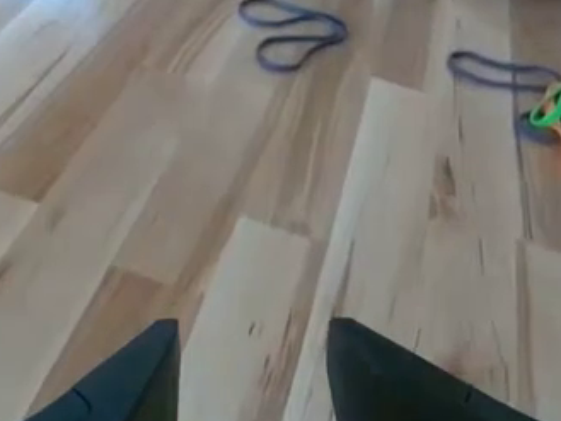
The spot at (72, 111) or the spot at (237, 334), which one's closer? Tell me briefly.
the spot at (237, 334)

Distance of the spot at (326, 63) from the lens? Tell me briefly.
About 36.1 cm.

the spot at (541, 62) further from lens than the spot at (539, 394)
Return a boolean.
true

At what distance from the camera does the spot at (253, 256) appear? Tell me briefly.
Depth: 24.8 cm.

